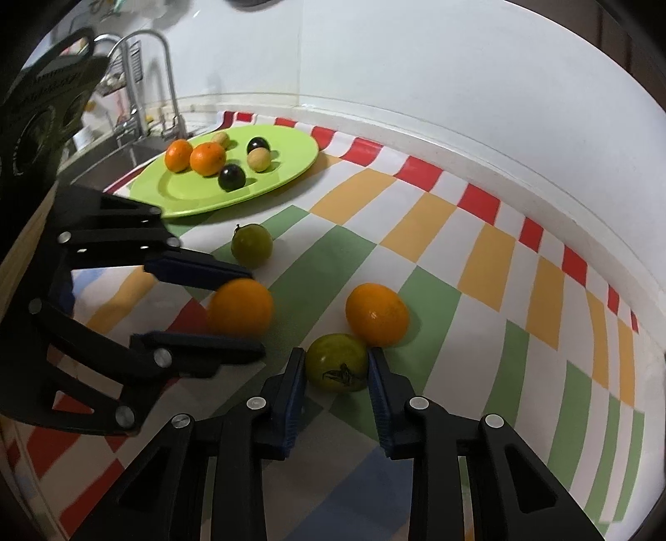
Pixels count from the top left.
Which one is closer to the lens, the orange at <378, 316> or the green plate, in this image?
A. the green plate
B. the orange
B.
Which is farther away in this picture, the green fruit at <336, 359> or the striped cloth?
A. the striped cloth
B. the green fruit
A.
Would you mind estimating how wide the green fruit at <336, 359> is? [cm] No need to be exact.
3 cm.
